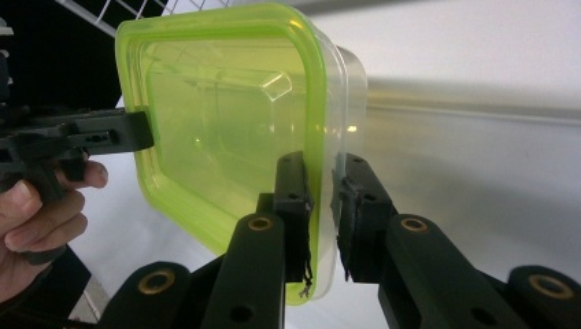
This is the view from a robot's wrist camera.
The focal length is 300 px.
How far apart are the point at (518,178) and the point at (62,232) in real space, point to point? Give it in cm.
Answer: About 30.8 cm.
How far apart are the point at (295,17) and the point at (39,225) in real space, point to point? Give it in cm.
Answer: About 23.6 cm.
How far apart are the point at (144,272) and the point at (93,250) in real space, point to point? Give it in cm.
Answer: About 40.2 cm.
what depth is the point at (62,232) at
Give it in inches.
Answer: About 9.0 in.
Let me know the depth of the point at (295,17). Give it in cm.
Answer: About 8.7 cm.
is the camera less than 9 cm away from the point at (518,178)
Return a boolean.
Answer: False
